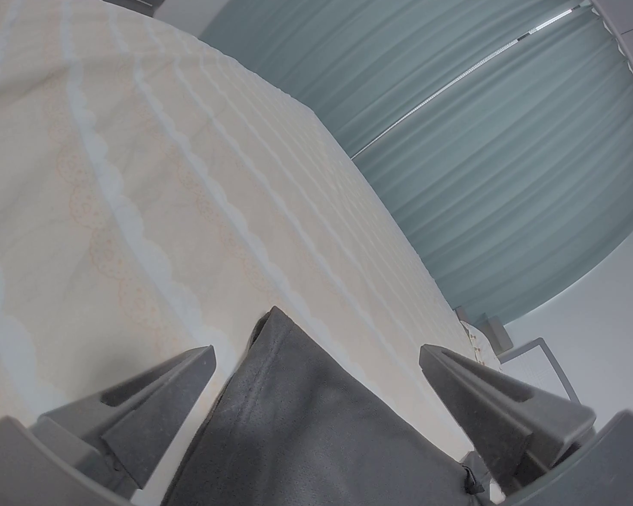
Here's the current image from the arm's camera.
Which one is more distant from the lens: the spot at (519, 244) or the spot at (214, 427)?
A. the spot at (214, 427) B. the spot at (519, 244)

B

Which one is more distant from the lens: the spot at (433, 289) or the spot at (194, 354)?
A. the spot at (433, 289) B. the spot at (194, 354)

A

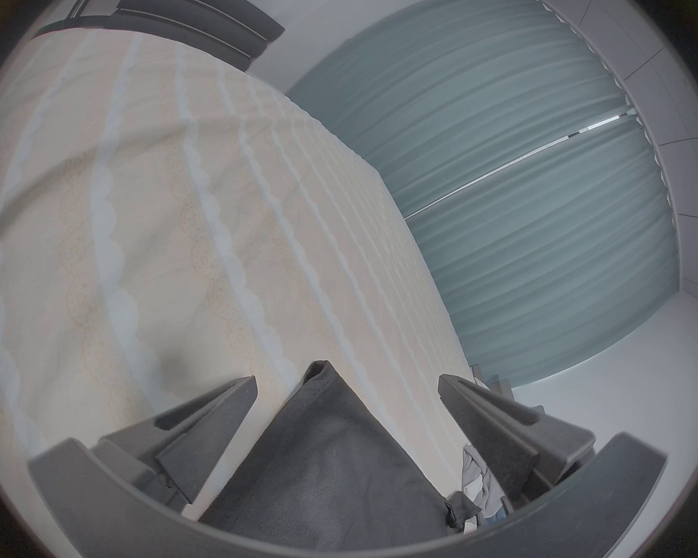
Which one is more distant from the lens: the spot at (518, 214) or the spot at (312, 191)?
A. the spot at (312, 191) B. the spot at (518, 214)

B

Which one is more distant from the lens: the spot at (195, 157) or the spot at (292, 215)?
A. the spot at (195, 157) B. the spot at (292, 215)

B

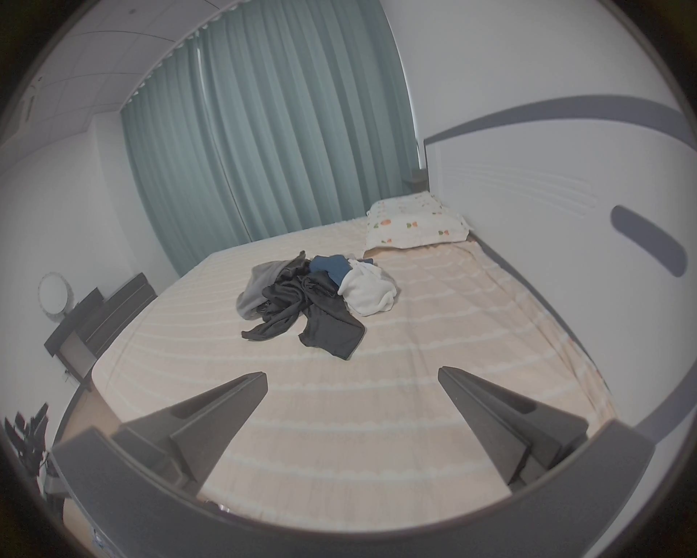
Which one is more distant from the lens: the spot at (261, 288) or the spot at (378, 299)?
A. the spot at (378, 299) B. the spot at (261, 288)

B

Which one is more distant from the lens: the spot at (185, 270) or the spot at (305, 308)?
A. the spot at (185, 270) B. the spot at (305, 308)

A

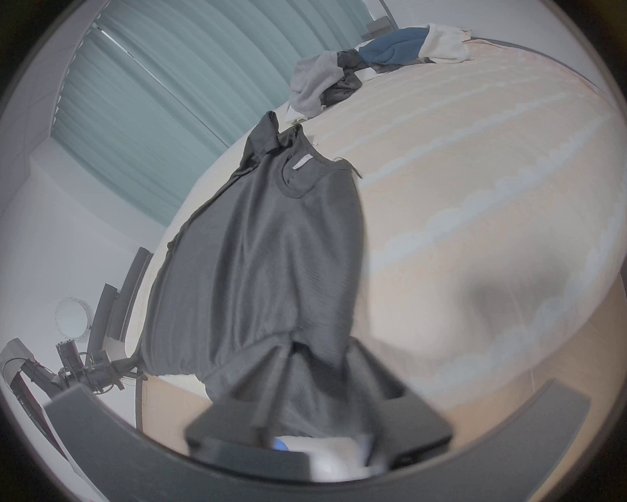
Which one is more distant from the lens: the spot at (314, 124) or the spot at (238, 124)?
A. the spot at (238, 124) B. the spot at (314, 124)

A

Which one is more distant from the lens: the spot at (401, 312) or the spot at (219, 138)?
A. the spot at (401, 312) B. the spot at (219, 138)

B

